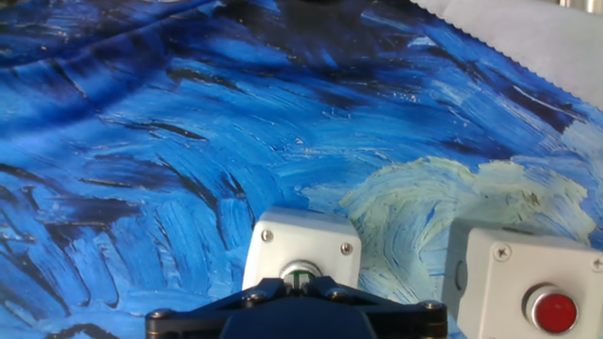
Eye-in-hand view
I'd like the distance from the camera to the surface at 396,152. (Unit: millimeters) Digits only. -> 344
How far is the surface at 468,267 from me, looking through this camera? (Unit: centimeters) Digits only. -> 29.6
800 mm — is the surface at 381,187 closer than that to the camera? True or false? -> true
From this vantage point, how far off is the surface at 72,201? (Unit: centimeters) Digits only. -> 35.1
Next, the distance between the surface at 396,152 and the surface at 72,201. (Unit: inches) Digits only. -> 10.5
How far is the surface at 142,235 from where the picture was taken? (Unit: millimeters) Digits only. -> 352
